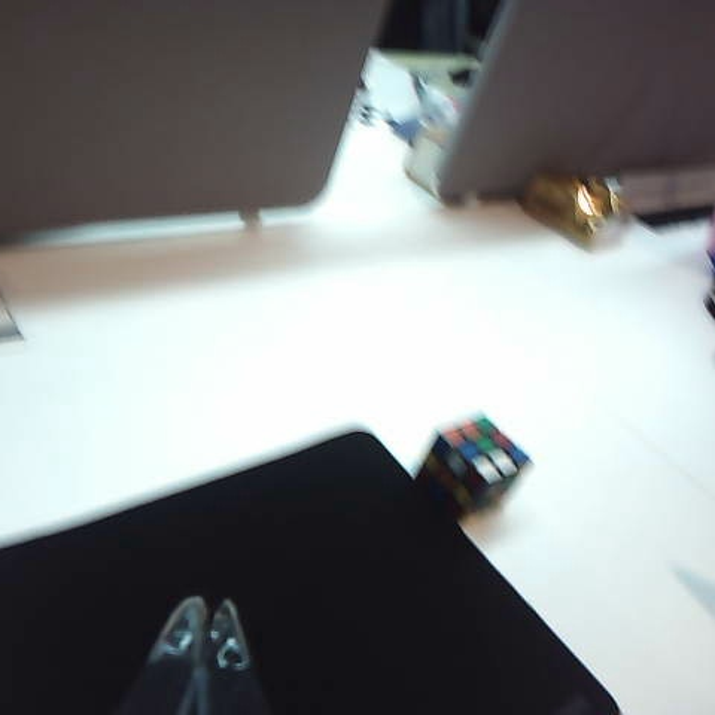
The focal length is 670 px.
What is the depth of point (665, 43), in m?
0.984
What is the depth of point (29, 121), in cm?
60.6
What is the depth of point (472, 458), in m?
0.520
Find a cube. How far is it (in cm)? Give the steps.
Position in the image: (475, 462)
Endpoints: (438, 503), (498, 429)
Apparent size = sqrt((498 - 438)^2 + (503 - 429)^2) = 95 px
True size ≈ 7.7 cm
Distance = focal length * true size / apparent size = 670 * 7.7 / 95 = 54.3 cm
